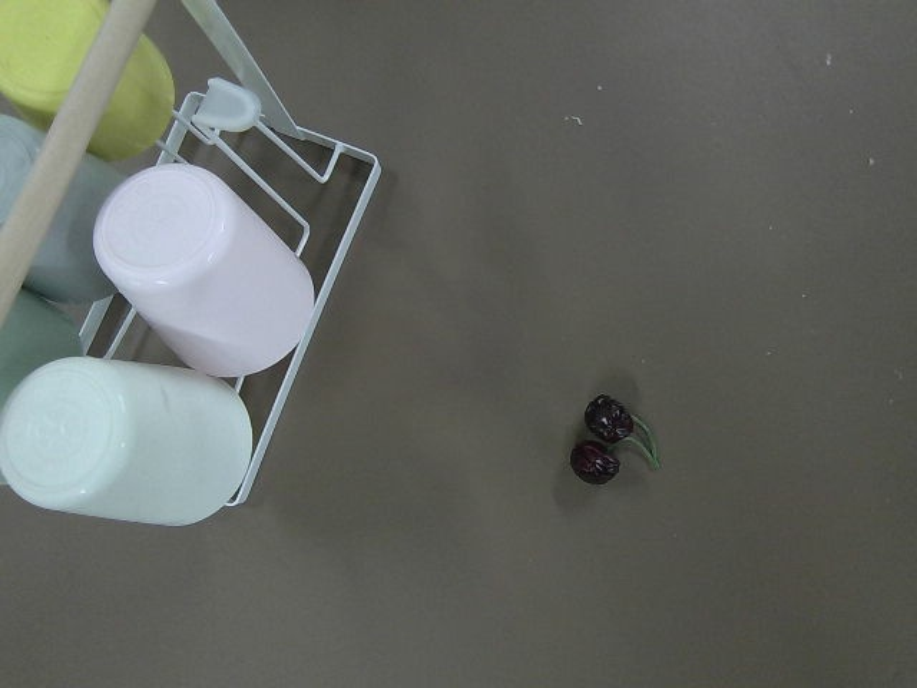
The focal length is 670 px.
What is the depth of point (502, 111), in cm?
42.3
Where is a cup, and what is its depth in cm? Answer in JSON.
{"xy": [189, 254], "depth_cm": 25.0}
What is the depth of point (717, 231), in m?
0.41
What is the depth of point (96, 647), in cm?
38.5
